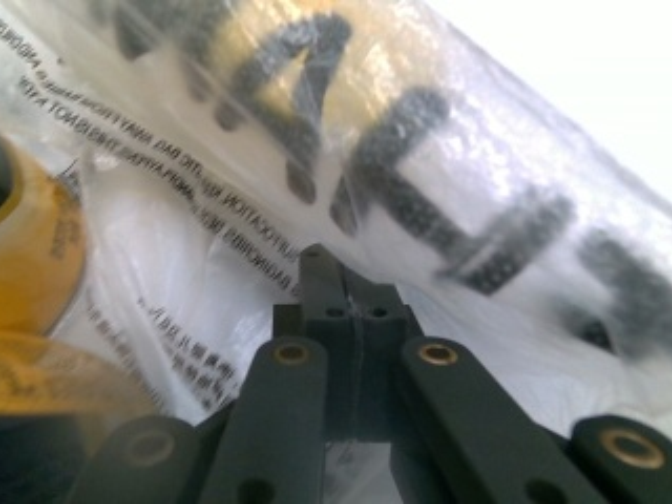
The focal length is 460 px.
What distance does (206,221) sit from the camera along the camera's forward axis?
0.121 metres

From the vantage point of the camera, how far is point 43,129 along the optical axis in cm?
13.3

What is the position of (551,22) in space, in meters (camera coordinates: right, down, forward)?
(0.067, -0.073, 0.149)

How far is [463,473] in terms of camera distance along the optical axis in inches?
2.06

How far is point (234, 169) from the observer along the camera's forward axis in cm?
12.2

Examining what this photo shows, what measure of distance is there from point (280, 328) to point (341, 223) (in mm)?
47

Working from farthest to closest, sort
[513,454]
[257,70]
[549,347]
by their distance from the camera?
[257,70] > [549,347] > [513,454]

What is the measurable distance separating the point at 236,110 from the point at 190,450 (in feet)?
0.316

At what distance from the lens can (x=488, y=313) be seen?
0.115 m

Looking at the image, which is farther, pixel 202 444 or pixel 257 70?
pixel 257 70

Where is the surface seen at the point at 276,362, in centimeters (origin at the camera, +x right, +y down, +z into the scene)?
(-0.9, 1.7, 6.8)

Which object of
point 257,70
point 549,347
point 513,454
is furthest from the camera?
point 257,70

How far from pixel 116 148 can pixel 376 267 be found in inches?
3.24

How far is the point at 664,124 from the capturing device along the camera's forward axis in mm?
136

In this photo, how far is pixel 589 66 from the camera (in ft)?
0.472

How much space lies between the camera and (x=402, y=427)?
7.5cm

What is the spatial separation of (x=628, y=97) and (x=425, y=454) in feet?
0.415

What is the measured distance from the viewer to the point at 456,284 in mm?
116

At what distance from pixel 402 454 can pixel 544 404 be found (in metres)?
0.052

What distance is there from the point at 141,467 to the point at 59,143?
0.117 m

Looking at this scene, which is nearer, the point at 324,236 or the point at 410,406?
the point at 410,406

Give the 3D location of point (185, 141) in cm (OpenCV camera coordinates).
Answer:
(-4.2, -3.1, 12.5)

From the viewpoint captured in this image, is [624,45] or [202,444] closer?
[202,444]
